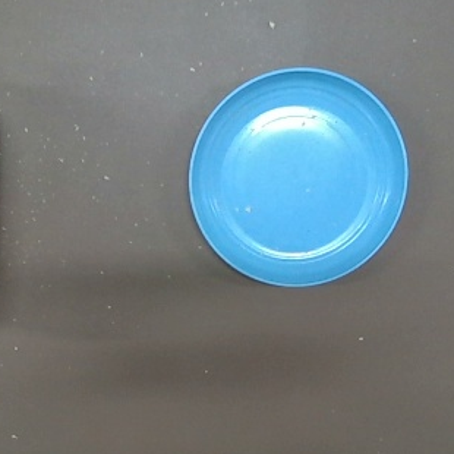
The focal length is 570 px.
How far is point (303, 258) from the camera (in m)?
0.546
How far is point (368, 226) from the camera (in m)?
0.534
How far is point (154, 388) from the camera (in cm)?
59.4
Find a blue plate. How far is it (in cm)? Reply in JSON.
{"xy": [299, 164], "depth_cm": 53.2}
